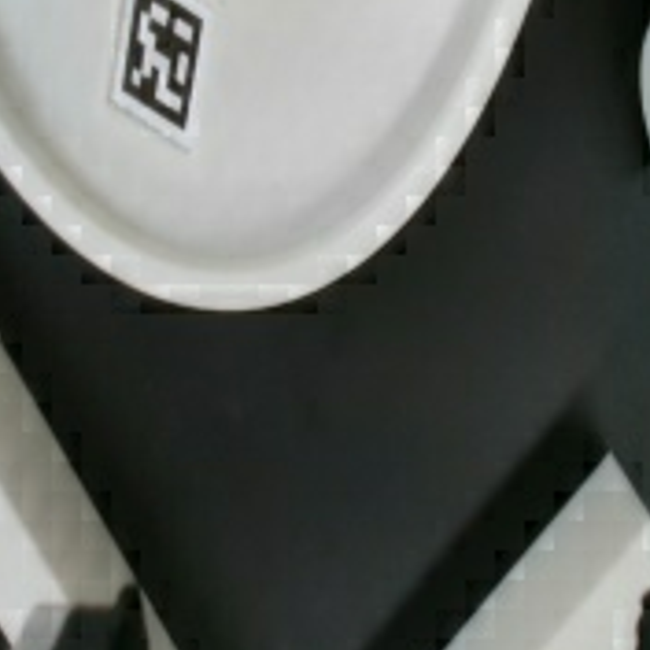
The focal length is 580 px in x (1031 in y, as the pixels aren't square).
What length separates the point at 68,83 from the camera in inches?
7.16

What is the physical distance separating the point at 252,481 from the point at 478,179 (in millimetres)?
96

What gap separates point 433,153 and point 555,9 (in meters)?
0.048

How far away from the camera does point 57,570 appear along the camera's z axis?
0.186 meters

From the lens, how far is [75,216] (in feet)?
0.594

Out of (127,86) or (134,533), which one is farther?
(134,533)

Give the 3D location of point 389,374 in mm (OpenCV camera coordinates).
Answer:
(22, 10, 199)

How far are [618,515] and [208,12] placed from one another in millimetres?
156

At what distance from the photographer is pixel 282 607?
0.214 meters

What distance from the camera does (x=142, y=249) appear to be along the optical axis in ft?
0.595

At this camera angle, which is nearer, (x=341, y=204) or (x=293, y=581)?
(x=341, y=204)

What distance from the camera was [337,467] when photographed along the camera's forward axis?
8.05 inches

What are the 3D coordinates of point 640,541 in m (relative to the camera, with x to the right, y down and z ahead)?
(0.098, 0.038, 0.177)

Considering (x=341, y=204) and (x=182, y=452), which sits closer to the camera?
(x=341, y=204)

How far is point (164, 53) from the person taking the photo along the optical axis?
7.12 inches

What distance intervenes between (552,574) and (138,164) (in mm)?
153

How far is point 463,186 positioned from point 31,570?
0.493 feet

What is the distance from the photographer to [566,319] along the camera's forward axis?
0.195m

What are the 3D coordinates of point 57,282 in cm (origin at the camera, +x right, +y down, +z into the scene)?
(-8.7, -0.8, 19.5)

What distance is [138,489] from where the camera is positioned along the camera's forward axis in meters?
0.207

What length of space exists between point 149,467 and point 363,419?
7.5cm
